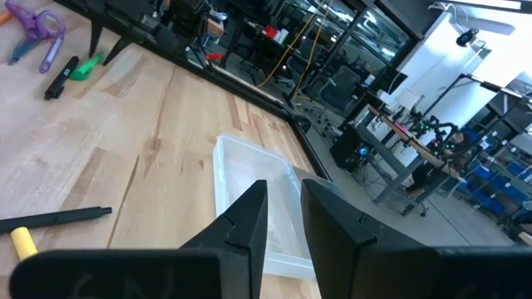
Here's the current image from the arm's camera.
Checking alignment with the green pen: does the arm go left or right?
left
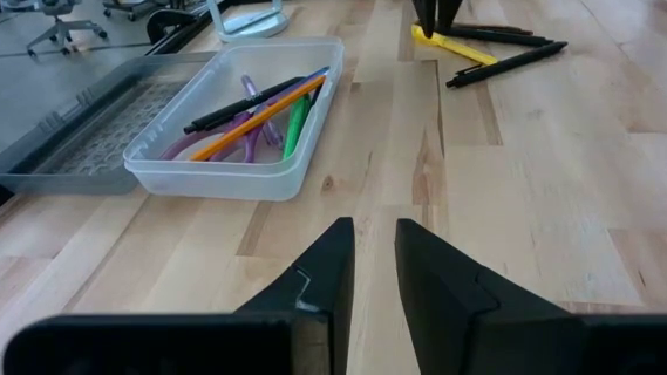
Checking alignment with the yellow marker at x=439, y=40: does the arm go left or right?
right
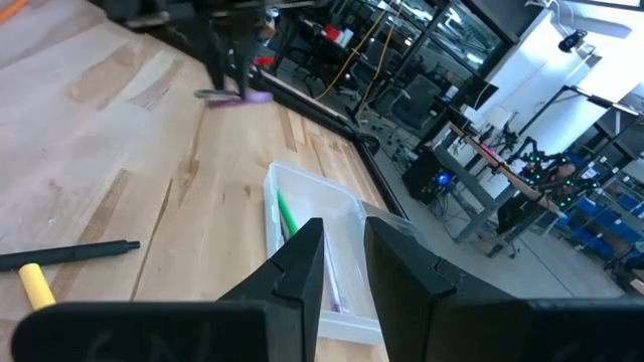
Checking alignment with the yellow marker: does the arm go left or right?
left
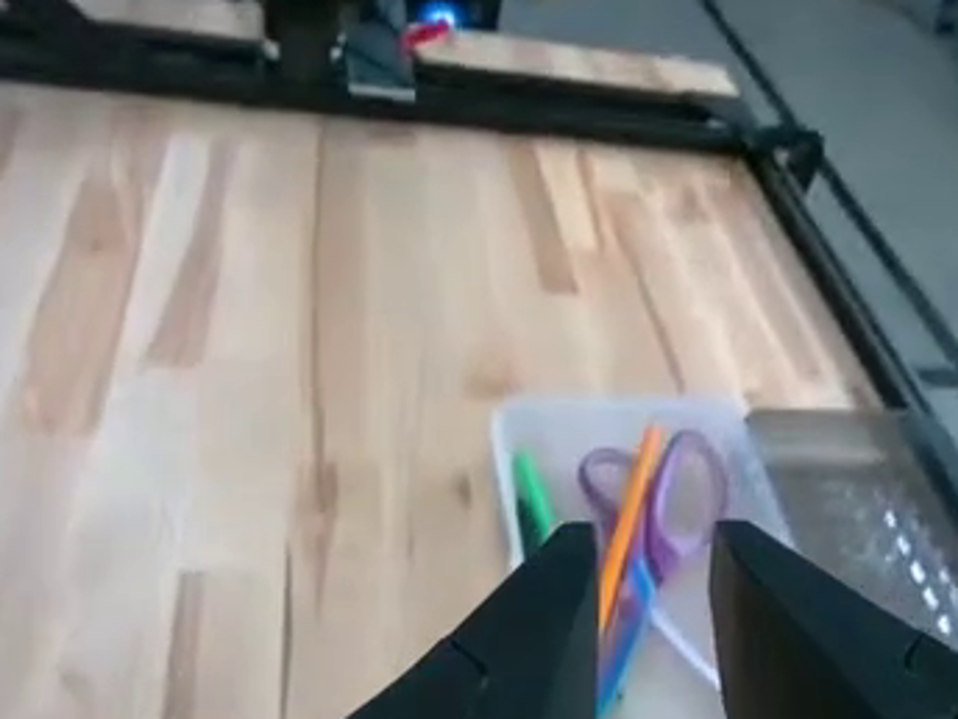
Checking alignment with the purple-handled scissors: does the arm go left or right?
right
